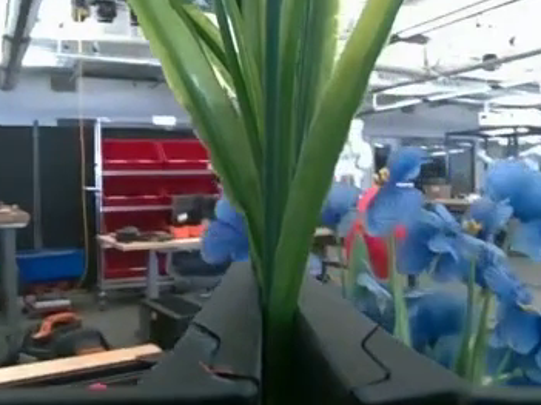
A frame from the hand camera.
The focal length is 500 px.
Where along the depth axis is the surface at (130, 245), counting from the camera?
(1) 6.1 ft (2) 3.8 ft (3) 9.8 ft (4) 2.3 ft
(3)
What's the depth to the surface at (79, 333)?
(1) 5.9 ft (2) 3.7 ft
(1)
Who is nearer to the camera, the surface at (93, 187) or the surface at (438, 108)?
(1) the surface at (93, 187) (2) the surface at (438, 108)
(1)
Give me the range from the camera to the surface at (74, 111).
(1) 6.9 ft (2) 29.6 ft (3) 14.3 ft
(3)
